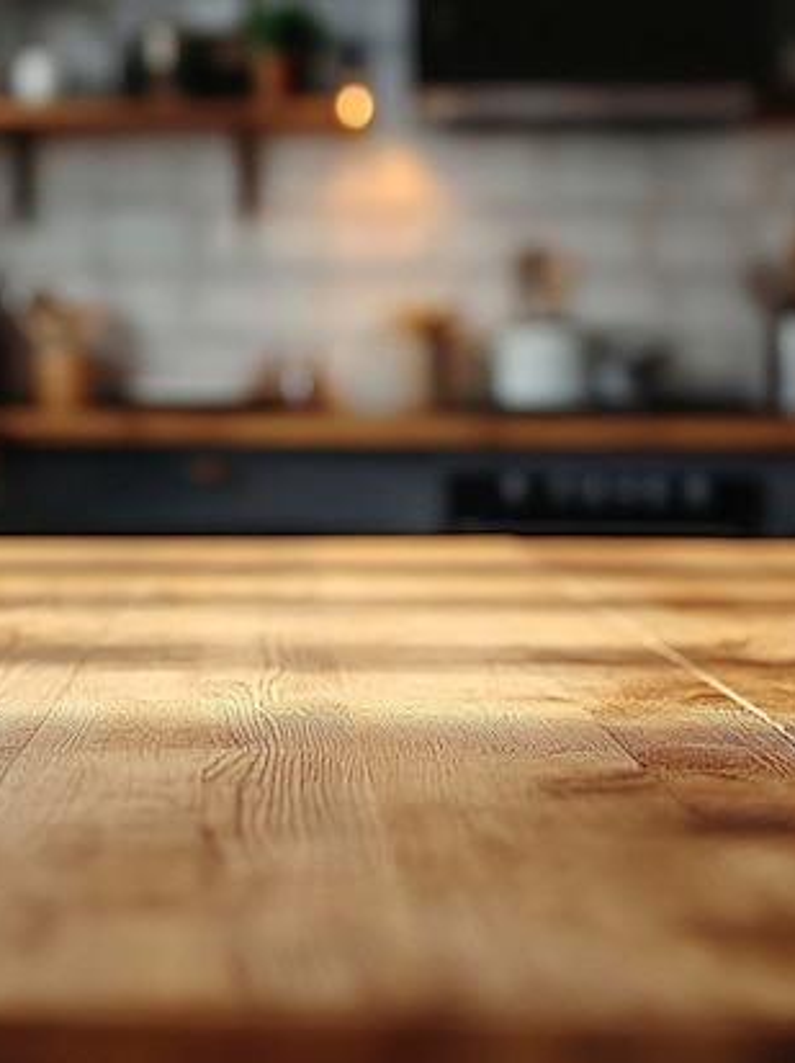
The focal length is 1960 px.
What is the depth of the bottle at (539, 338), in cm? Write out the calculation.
Edge pixels: (538, 246), (537, 410)
True span ~ 36.7 cm
Apparent span = sqrt((538 - 537)**2 + (410 - 246)**2) = 164 px
Depth = focal length * true span / apparent span = 1960 * 36.7 / 164 = 438.6 cm
